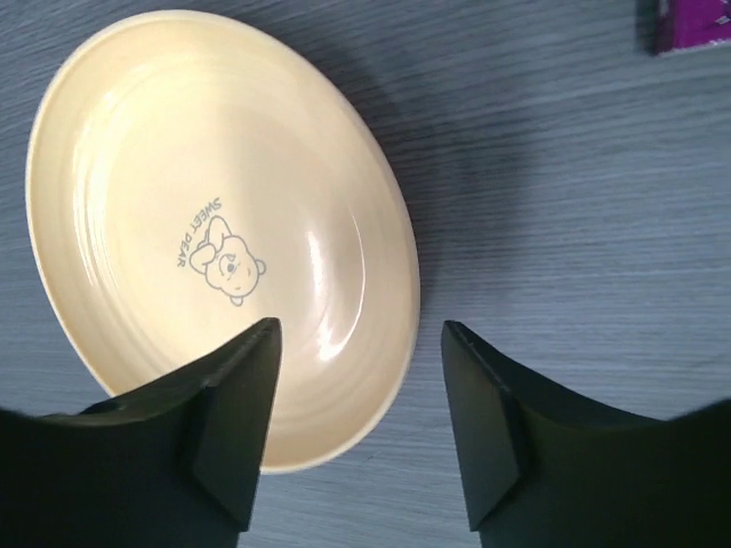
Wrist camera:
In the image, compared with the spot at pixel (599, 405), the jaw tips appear higher.
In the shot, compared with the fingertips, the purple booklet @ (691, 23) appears higher.
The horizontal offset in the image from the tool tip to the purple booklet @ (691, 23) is 3 in to the right.
